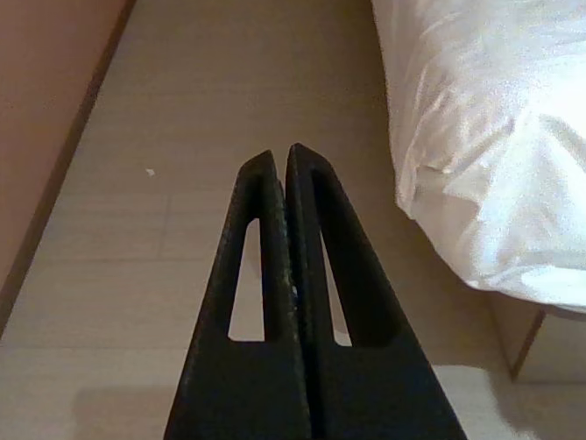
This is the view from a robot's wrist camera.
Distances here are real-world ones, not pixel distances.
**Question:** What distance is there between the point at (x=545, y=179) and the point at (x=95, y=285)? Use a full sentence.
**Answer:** The estimated distance from the point at (x=95, y=285) to the point at (x=545, y=179) is 81.7 cm.

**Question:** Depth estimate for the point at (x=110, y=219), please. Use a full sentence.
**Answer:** Seen from the camera, the point at (x=110, y=219) lies at a depth of 120.2 cm.

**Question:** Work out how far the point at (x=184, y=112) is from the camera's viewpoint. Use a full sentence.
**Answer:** From the lens, the point at (x=184, y=112) is about 147.1 cm away.

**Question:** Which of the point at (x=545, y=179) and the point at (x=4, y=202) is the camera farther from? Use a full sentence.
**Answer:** In this photo, of the point at (x=545, y=179) and the point at (x=4, y=202), the more distant one is the point at (x=4, y=202).

